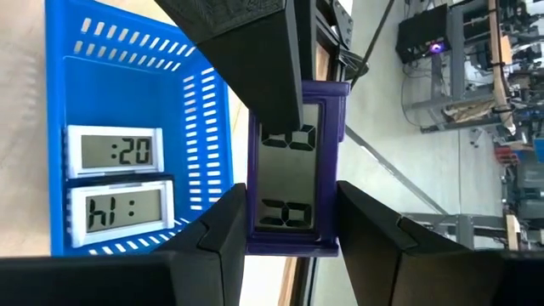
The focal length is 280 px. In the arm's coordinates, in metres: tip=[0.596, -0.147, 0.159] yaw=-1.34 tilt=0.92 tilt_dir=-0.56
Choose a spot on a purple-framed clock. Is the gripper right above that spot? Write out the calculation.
Purple-framed clock: at (292, 184)
Going straight down, the gripper lands at: (298, 199)
Offset right in the picture ~ -0.011 m
Offset up in the picture ~ 0.005 m
Picture right, in the arm's axes = (cos(yaw), sin(yaw)) = (cos(-1.34), sin(-1.34)) = (0.229, -0.973)
Picture up, in the arm's axes = (-sin(yaw), cos(yaw)) = (0.973, 0.229)
Move = offset right * picture right + offset up * picture up = -0.011 * (0.229, -0.973) + 0.005 * (0.973, 0.229) = (0.002, 0.012) m
Goal = tip + move = (0.596, -0.147) + (0.002, 0.012) = (0.598, -0.135) m
Distance to move = sqrt(0.002**2 + 0.012**2) = 0.012 m
Lined up (within 0.02 m)? 0.012 < 0.02, so yes
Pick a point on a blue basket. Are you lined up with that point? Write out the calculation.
Blue basket: at (136, 95)
Going straight down, the gripper lands at: (298, 199)
Offset right in the picture ~ -0.022 m
Offset up in the picture ~ 0.089 m
Picture right, in the arm's axes = (cos(yaw), sin(yaw)) = (cos(-1.34), sin(-1.34)) = (0.229, -0.973)
Picture up, in the arm's axes = (-sin(yaw), cos(yaw)) = (0.973, 0.229)
Move = offset right * picture right + offset up * picture up = -0.022 * (0.229, -0.973) + 0.089 * (0.973, 0.229) = (0.082, 0.042) m
Goal = tip + move = (0.596, -0.147) + (0.082, 0.042) = (0.678, -0.105) m
Distance to move = sqrt(0.082**2 + 0.042**2) = 0.092 m
Lined up (within 0.02 m)? 0.092 >= 0.02, so no
